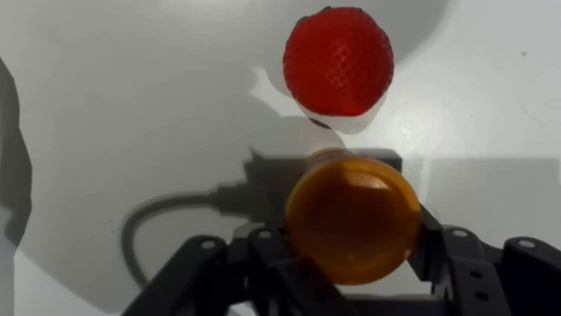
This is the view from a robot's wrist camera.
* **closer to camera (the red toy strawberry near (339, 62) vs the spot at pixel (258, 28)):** the red toy strawberry near (339, 62)
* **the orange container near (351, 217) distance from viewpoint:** 14.5 cm
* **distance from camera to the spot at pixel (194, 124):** 18.6 cm
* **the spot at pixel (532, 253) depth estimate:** 11.3 cm
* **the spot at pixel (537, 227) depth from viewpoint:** 19.7 cm
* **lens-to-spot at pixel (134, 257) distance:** 20.4 cm
